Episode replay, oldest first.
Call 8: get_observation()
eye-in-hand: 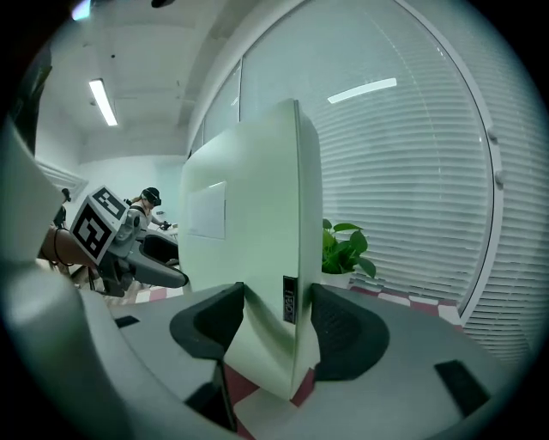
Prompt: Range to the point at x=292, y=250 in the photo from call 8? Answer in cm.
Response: 8.4 cm

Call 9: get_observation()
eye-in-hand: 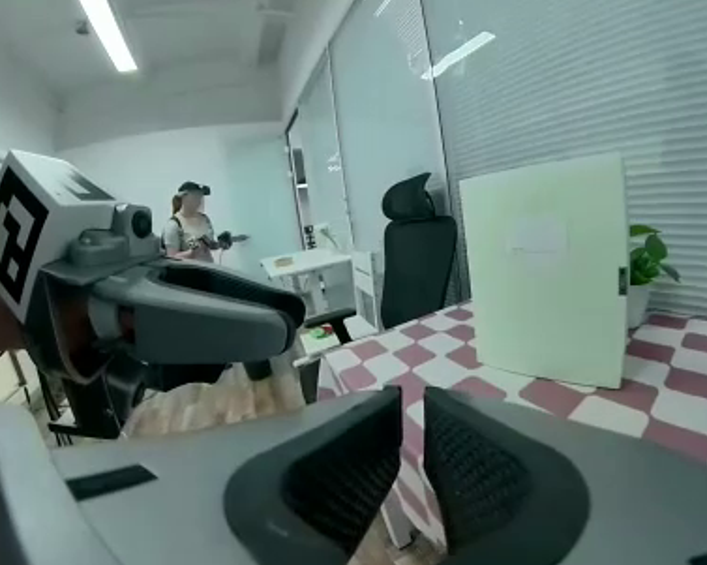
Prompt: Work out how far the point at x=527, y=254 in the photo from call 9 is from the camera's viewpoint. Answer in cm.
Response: 34.8 cm

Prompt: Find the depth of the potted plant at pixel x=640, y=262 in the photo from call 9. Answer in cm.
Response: 37.9 cm

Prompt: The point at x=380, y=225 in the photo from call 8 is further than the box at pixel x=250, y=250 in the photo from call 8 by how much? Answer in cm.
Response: 22.5 cm

